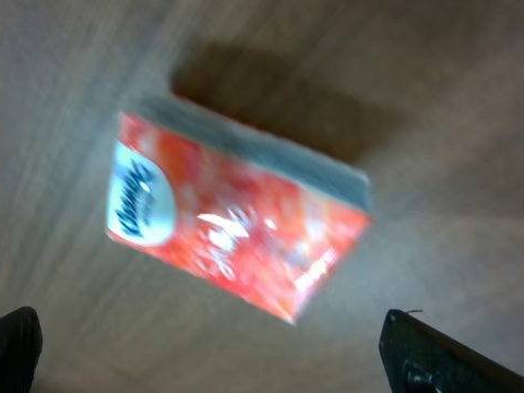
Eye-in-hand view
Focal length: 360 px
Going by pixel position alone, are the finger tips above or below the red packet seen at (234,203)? Below.
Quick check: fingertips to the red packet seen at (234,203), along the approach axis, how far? ~18 mm.
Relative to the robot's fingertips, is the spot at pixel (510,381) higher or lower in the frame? Lower.
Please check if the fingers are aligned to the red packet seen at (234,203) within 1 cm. No.
